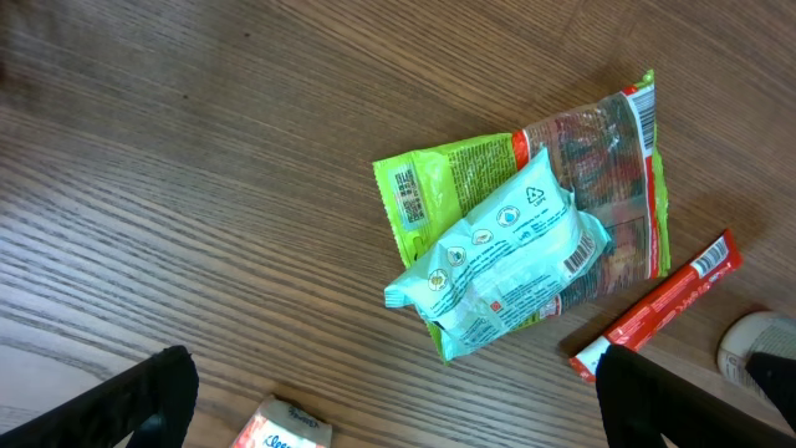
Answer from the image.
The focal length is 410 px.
* **the barcode @ (714, 255) lateral offset from jaws:** Right by 23.3cm
* **the green packet @ (435, 181) approach depth from the gripper tips:** 15.1cm
* **camera depth of the barcode @ (714, 255):** 29.4cm
